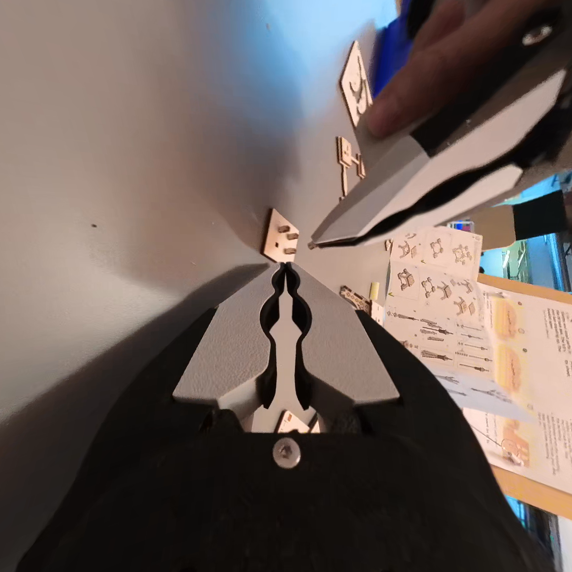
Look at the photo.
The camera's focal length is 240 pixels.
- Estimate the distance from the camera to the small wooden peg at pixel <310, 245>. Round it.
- About 0.14 meters.
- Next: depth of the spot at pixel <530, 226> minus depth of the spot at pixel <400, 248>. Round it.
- About 1.08 meters.
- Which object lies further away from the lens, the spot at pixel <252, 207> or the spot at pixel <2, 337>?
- The spot at pixel <252, 207>.
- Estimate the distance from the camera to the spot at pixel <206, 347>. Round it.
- About 0.08 meters.
